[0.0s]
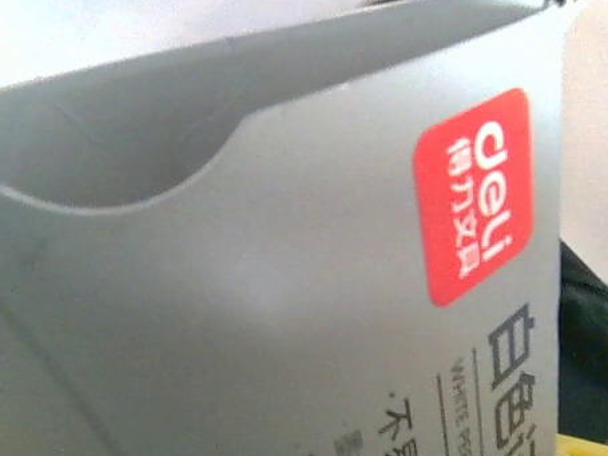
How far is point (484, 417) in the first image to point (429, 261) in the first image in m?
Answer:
0.024
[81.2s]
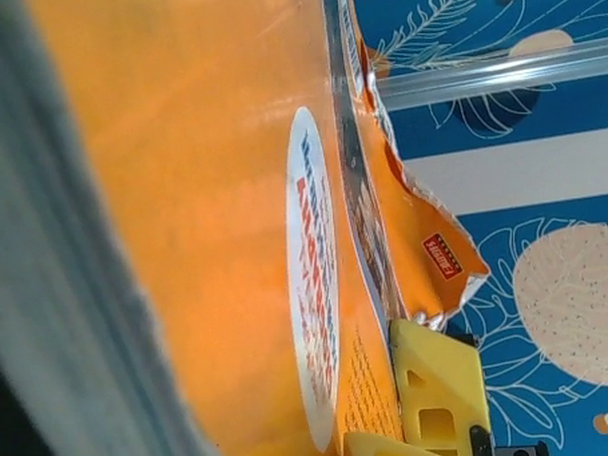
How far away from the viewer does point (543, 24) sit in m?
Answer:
0.818
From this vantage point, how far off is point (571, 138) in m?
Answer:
0.853
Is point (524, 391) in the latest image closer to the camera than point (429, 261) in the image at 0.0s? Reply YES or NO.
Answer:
NO
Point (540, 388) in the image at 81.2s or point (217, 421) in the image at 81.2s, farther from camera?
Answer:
point (540, 388) in the image at 81.2s
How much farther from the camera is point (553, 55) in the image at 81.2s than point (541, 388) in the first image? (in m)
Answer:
0.786
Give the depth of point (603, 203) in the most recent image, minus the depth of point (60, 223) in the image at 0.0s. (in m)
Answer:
0.759
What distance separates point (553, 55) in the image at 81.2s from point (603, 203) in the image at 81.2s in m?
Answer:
0.248
